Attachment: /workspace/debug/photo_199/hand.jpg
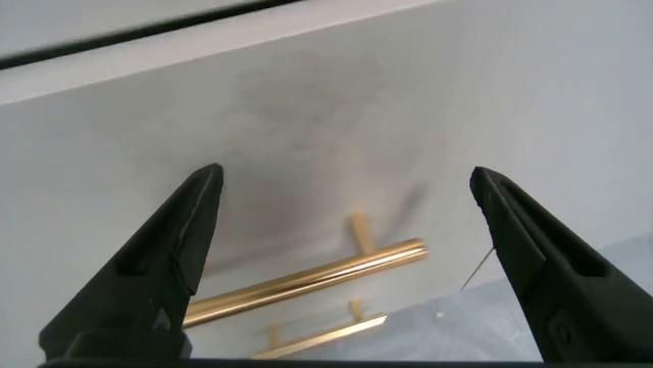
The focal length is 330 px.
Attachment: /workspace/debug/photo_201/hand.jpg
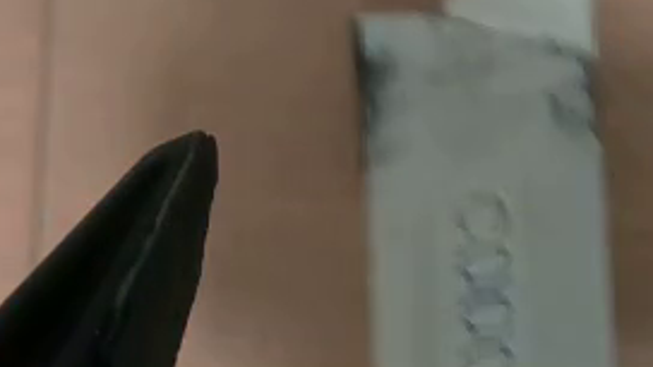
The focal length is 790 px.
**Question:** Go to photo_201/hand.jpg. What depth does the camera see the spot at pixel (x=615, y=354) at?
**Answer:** 156 mm from the camera.

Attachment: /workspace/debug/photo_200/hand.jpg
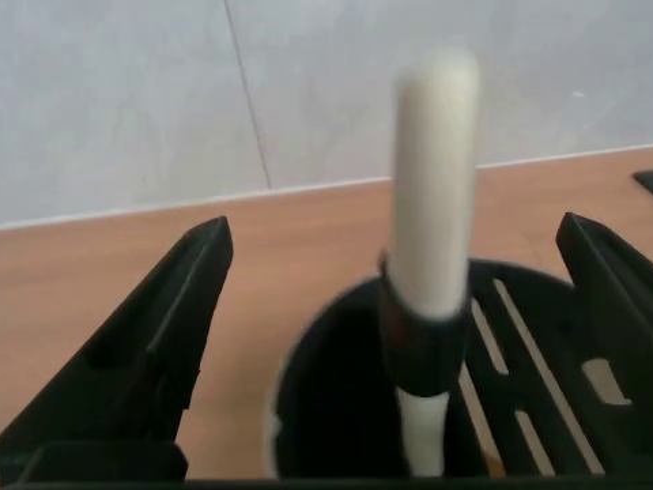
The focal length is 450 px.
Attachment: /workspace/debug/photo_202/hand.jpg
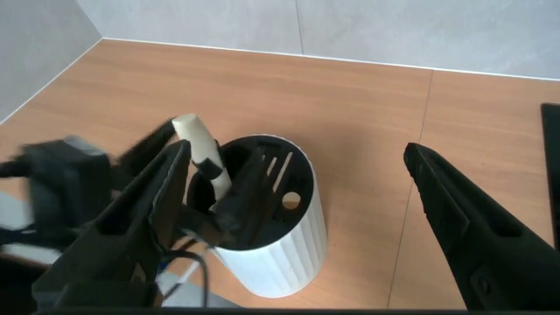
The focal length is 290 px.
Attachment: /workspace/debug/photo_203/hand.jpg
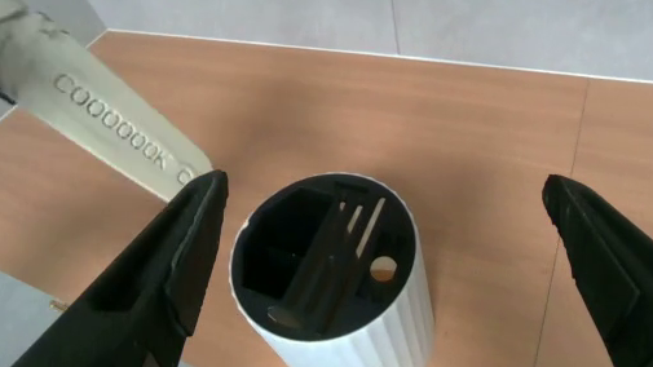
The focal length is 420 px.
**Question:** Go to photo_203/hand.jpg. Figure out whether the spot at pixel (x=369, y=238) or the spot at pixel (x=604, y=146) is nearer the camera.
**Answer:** Pretty sure it's the spot at pixel (x=369, y=238).

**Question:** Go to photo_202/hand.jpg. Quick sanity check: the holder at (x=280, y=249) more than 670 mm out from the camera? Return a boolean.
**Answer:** False

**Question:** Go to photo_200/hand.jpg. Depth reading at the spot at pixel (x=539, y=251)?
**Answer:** Roughly 520 mm from the viewpoint.

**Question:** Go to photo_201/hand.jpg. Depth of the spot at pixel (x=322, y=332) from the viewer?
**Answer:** Its depth is about 169 mm.

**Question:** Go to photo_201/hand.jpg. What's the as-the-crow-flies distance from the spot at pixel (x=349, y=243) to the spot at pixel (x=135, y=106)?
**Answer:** It's about 58 mm.

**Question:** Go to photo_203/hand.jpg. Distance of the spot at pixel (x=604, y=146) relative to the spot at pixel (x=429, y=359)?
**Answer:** It comes to 390 mm.

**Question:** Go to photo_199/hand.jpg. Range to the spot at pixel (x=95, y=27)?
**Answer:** I'd estimate 116 mm.

